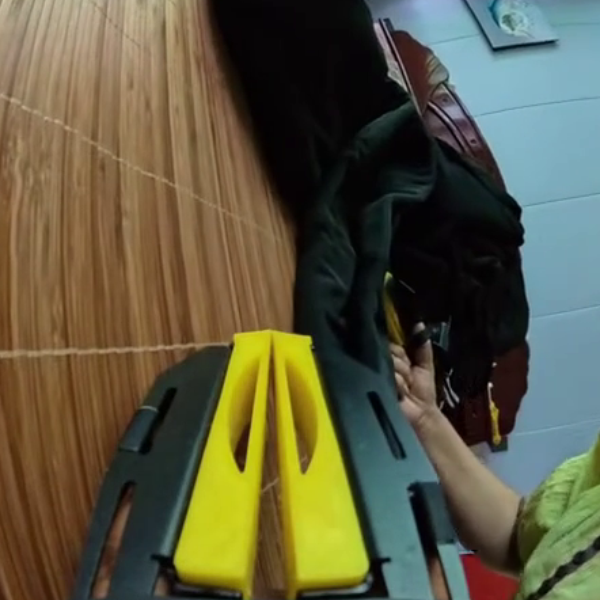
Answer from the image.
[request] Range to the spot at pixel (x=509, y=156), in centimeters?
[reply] About 188 cm
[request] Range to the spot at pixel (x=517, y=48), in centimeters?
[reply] About 189 cm
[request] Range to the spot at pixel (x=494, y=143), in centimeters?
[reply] About 192 cm
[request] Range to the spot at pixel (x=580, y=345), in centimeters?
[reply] About 166 cm
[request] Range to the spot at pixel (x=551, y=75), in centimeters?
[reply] About 181 cm
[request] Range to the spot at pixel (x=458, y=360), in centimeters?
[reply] About 99 cm
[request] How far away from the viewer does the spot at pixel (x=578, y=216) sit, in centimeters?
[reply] About 172 cm
